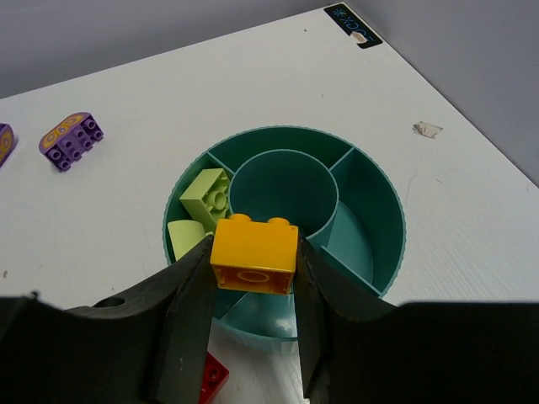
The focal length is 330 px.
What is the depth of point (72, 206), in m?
0.33
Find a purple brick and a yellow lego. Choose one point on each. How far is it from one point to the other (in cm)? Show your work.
Purple brick: at (73, 136), depth ≈ 34.1 cm
Yellow lego: at (253, 252), depth ≈ 12.4 cm
Gap across the image ≈ 21.8 cm
Depth gap = 34.1 − 12.4 = 21.7 cm
Distance = √(gap across the image² + depth gap²) = √(21.8² + 21.7²) = 30.8 cm
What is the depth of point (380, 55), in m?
0.43
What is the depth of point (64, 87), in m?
0.42
